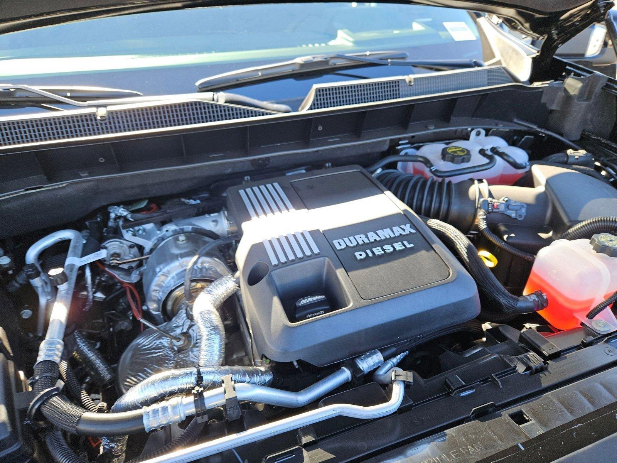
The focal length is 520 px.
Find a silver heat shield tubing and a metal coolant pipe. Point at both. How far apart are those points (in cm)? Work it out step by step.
Silver heat shield tubing: pixel (212, 320), depth ≈ 104.2 cm
Metal coolant pipe: pixel (62, 293), depth ≈ 107.7 cm
Difference in the image plane ≈ 32.0 cm
Depth difference = 107.7 - 104.2 = 3.5 cm
Total distance = √(difference in the image plane² + depth difference²) = √(32.0² + 3.5²) = 32.2 cm
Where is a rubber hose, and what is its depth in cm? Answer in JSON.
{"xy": [486, 275], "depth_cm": 109.8}
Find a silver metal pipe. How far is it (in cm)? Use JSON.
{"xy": [279, 394], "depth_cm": 89.0}
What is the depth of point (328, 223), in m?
1.11
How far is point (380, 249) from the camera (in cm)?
105.2
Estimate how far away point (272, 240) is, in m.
1.06
